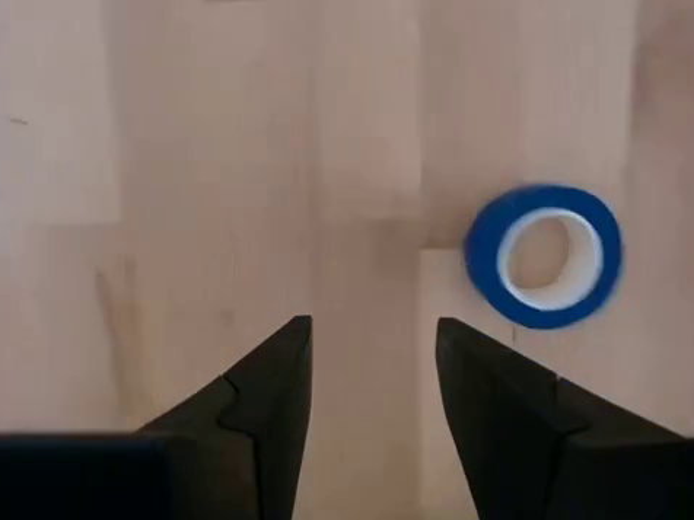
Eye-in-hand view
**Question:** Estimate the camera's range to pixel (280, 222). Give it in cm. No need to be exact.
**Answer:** about 22 centimetres

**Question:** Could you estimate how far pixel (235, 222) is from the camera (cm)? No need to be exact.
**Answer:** about 22 centimetres

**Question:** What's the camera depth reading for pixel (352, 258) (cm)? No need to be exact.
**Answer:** about 23 centimetres

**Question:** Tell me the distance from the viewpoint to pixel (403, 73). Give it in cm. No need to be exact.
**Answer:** about 21 centimetres

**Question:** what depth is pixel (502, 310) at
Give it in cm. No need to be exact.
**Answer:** about 22 centimetres

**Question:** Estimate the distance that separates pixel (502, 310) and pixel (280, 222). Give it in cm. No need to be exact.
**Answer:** about 11 centimetres

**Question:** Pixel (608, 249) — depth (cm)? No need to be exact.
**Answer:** about 21 centimetres

